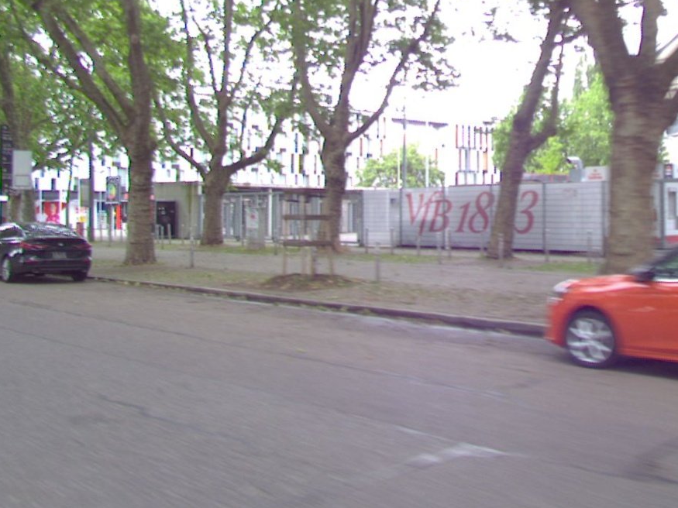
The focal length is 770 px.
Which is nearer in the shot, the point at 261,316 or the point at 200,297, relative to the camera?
the point at 261,316

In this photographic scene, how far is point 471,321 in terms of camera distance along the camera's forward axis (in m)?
11.5

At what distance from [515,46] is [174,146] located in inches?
579

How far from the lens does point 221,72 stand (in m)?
40.4

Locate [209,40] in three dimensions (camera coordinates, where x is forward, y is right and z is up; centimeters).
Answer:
(3281, -530, 866)

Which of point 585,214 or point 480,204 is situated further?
point 480,204

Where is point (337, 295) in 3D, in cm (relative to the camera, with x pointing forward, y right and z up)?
(1511, 0, -77)

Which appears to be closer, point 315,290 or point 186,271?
point 315,290

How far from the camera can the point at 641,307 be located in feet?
24.1

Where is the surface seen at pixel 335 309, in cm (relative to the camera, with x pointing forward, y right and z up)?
(1383, -3, -93)

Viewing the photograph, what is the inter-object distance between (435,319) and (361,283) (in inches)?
217

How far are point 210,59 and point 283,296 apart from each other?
20.1 meters

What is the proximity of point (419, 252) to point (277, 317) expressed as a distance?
17.0 meters

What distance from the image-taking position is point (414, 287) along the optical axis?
1606 centimetres

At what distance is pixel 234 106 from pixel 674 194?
66.3 ft

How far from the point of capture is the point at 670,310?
23.5 feet

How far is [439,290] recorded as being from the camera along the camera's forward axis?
15.6m

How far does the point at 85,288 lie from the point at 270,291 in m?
4.75

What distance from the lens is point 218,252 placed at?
3113 centimetres

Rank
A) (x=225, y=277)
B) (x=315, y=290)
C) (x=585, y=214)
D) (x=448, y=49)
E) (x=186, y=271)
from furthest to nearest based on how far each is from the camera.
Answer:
(x=448, y=49), (x=585, y=214), (x=186, y=271), (x=225, y=277), (x=315, y=290)

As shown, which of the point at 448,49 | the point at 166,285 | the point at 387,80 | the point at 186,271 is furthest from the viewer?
the point at 387,80

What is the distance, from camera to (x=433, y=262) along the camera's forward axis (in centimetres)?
2340

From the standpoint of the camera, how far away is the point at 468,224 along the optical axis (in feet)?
100
